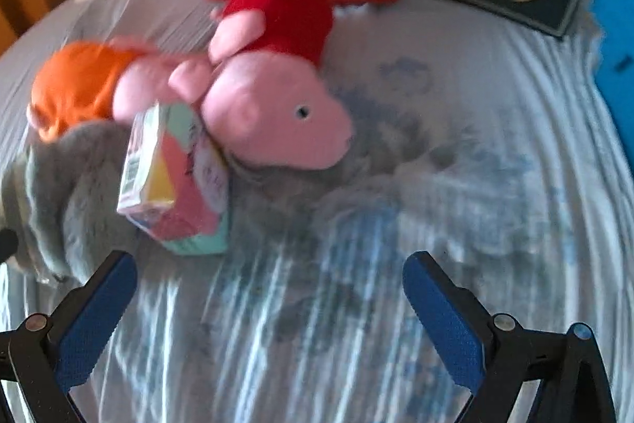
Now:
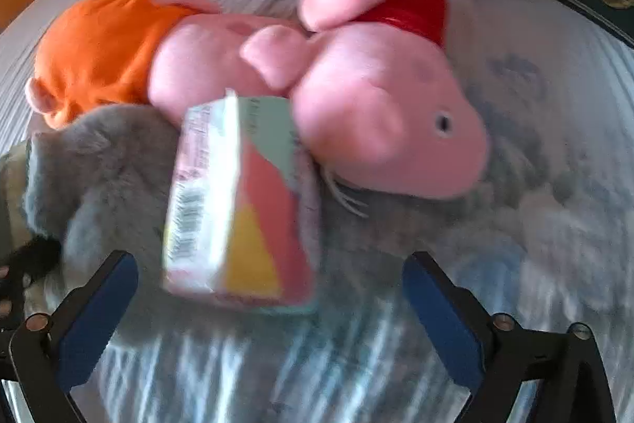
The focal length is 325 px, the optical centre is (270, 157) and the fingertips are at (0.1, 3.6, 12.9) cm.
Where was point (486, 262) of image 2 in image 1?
[363, 214]
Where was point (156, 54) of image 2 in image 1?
[117, 85]
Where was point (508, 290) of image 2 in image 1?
[385, 235]
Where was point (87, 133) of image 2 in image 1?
[75, 140]
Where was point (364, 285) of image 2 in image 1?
[262, 232]
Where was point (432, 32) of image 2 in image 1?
[303, 50]
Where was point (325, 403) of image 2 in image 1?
[240, 322]
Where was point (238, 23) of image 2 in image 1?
[170, 60]
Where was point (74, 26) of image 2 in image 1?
[60, 67]
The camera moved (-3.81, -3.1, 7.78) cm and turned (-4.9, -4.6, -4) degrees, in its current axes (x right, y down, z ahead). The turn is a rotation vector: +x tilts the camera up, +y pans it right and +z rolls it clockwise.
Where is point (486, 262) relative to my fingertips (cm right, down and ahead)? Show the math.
In image 1: (363, 214)
Lens distortion: too large to triangulate
Estimated depth: about 14.5 cm
Right of the camera: about 12.1 cm
Down from the camera: about 5.8 cm
From the fingertips = (right, down, depth) - fingertips = (12.1, 5.8, 14.5) - (0.1, 3.6, 12.9) = (12.0, 2.2, 1.6) cm
Between the fingers? no
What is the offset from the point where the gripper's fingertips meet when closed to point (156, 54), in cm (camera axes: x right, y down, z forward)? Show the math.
In image 1: (117, 85)
Lens distortion: too large to triangulate
Estimated depth: about 15.5 cm
Right of the camera: about -5.9 cm
Down from the camera: about -5.4 cm
From the fingertips = (right, down, depth) - fingertips = (-5.9, -5.4, 15.5) - (0.1, 3.6, 12.9) = (-6.0, -9.0, 2.6) cm
Between the fingers? no
